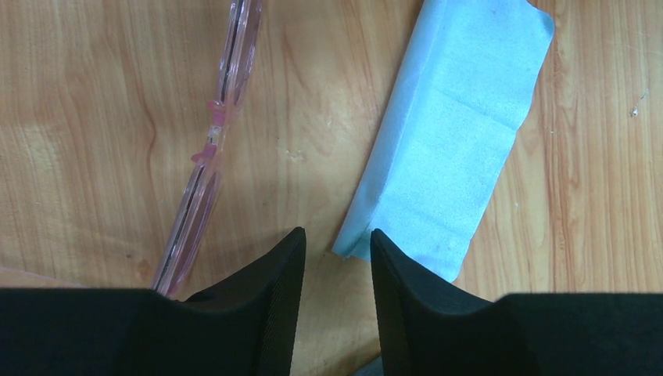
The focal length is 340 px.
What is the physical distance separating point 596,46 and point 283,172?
163 mm

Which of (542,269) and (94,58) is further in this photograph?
(542,269)

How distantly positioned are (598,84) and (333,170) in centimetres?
13.8

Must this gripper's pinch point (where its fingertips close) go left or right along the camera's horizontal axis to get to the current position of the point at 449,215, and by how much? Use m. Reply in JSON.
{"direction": "right", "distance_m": 0.053}

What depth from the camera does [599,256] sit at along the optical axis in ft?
0.56

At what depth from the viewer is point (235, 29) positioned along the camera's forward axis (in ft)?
0.35

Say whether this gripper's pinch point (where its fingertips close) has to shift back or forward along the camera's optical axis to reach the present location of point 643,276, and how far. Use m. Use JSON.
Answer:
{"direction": "forward", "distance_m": 0.025}

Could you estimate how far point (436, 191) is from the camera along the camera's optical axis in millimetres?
158

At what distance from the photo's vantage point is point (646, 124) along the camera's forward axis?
16.9 centimetres

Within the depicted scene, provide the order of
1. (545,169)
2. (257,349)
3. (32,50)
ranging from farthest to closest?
(545,169) → (32,50) → (257,349)

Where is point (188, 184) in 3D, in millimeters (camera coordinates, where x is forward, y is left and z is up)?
(146, 65, 3)

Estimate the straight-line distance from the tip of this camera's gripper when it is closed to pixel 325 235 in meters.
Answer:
0.007

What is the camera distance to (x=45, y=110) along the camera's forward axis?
0.454 feet

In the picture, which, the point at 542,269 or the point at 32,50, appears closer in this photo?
the point at 32,50

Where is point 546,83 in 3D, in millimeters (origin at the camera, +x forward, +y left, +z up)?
(161, -101, 52)

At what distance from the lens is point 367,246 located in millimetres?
155

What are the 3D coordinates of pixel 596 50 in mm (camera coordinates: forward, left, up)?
(163, -126, 69)

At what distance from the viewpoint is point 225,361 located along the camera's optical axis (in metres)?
0.06

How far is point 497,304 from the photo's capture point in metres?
0.04

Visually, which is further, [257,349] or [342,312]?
[342,312]

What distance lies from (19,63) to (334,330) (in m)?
0.17

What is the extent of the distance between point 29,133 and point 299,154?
11.2 centimetres

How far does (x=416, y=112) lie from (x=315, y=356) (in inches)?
4.80

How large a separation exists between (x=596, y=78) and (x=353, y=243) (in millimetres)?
144

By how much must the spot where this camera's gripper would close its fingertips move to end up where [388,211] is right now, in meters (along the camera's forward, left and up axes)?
(0.006, -0.024, 0.009)

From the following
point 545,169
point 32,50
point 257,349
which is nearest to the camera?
point 257,349

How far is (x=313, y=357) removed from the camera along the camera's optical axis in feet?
0.52
